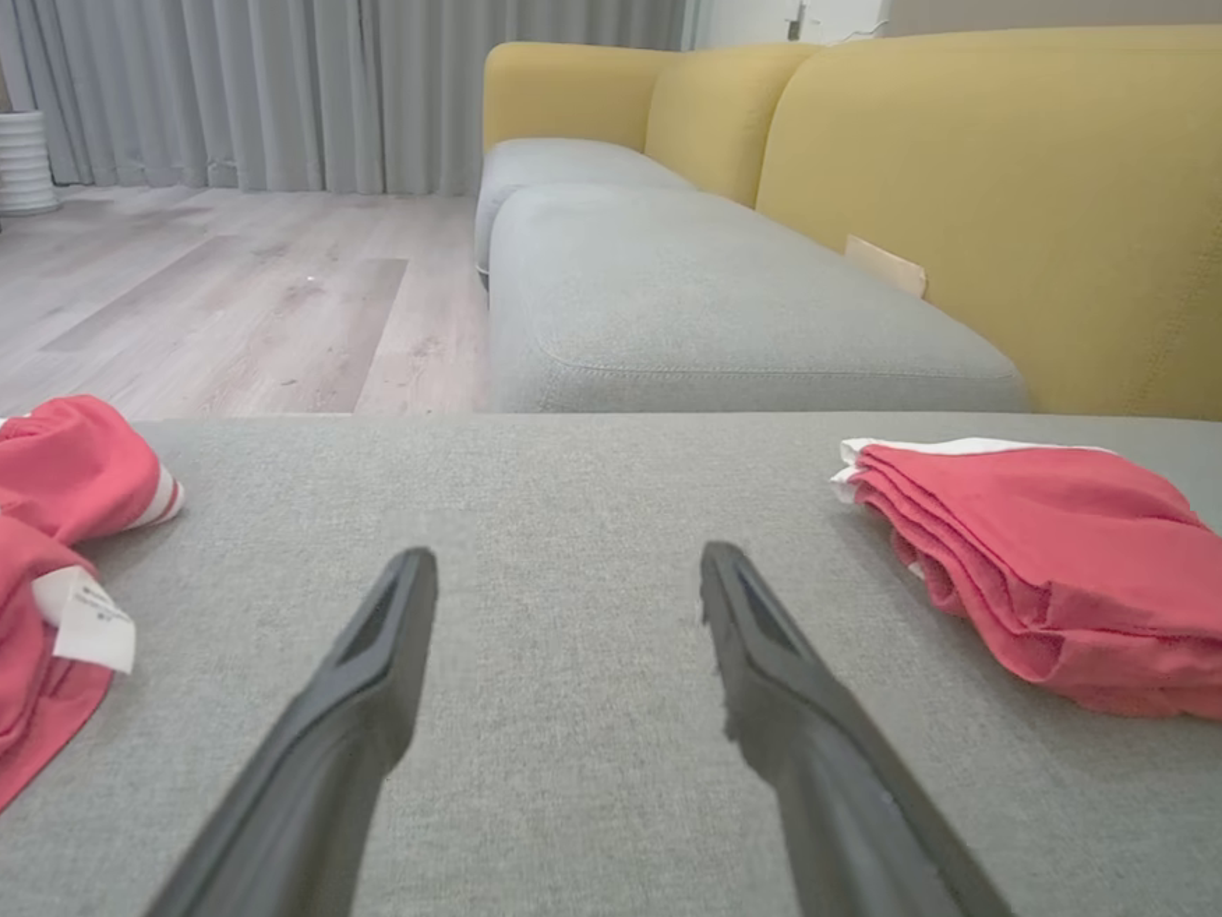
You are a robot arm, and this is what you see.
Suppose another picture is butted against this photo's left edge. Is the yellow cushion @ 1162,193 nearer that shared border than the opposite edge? No.
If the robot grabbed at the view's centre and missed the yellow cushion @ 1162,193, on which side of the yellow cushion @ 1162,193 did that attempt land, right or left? Left.
